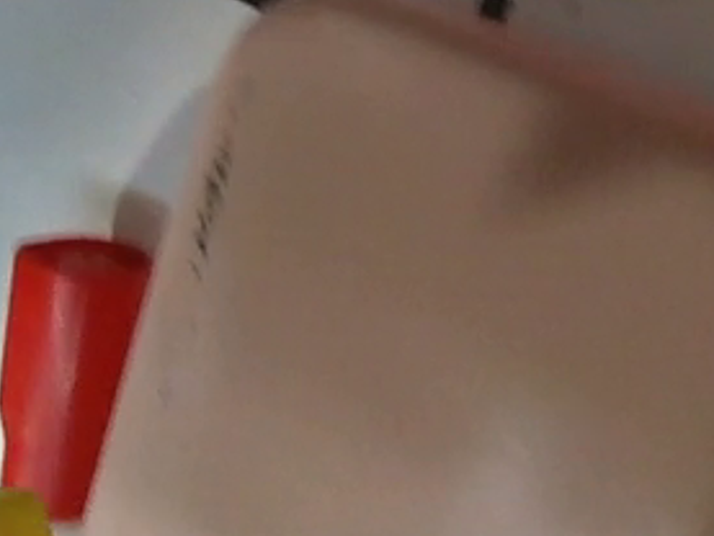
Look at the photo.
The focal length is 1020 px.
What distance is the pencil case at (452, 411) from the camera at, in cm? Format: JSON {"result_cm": 10.9}
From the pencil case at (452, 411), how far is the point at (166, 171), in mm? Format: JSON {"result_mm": 63}
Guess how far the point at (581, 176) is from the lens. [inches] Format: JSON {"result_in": 3.8}
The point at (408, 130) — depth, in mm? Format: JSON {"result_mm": 103}
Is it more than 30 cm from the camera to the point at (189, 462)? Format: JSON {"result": false}
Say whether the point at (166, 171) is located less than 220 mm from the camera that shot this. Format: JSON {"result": true}
